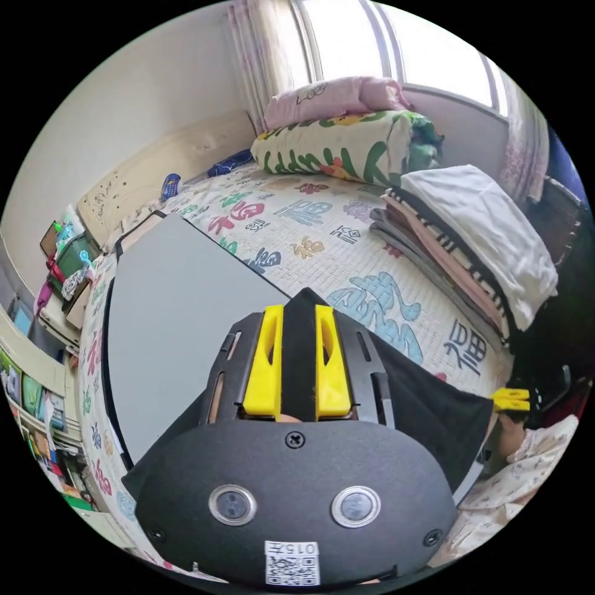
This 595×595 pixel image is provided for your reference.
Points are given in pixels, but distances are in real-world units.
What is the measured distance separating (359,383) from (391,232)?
45.9cm

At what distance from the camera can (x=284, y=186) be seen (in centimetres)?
77.2

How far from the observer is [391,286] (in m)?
0.343

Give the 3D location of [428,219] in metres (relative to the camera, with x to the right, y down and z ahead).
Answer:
(0.290, -0.189, 0.303)

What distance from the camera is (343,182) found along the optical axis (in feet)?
2.330

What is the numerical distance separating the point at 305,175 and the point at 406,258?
838 millimetres

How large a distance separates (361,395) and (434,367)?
0.283m

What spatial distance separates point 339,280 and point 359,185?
0.617 m

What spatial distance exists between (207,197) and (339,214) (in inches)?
37.76

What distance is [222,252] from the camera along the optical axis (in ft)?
1.581

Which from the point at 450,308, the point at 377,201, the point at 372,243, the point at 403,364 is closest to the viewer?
the point at 403,364

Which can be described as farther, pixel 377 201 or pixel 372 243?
pixel 377 201

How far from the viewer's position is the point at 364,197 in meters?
0.587

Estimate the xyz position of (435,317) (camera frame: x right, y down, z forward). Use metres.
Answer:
(0.274, 0.027, 0.289)

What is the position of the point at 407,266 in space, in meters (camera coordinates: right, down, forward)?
(0.258, -0.090, 0.367)

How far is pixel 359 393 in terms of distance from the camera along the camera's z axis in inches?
2.57

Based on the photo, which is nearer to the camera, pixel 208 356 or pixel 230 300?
pixel 208 356

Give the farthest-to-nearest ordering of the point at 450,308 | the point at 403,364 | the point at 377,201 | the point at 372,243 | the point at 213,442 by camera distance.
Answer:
the point at 377,201 > the point at 372,243 > the point at 450,308 > the point at 403,364 > the point at 213,442

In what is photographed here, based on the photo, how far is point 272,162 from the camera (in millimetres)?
910

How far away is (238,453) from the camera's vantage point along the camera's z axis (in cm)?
4.1

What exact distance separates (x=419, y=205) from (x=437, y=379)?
0.371m

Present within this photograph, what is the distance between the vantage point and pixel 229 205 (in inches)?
29.28

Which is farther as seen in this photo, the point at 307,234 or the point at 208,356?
the point at 307,234
